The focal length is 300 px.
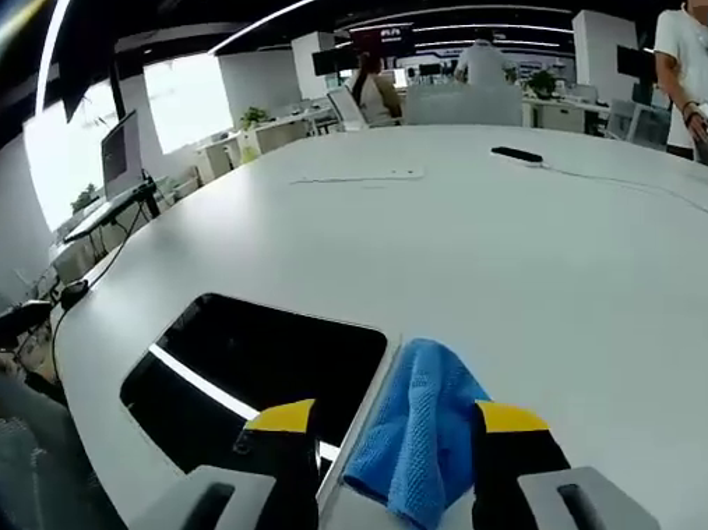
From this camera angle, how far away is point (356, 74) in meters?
1.953

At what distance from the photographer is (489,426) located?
79 millimetres

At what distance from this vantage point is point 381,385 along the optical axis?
17.0cm

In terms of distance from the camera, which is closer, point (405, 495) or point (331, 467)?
point (405, 495)

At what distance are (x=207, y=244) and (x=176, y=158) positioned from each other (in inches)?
199.83

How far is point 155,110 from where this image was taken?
145.87 inches

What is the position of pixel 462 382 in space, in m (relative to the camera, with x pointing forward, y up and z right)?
(0.148, -0.066, 0.060)

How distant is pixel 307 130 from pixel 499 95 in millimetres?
4052

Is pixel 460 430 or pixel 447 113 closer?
pixel 460 430

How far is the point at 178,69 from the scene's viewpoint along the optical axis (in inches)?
148.48

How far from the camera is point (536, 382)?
0.146 m

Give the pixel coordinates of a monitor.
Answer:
(112,158)

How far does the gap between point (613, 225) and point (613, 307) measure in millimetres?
166

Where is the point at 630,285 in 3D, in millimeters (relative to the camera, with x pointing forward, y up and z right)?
(179, -16, 250)

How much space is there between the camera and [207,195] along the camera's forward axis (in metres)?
0.763

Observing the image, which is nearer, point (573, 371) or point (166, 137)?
point (573, 371)

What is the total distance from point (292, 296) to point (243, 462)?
21.4cm

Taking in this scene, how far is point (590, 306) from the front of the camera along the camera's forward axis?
0.587 feet
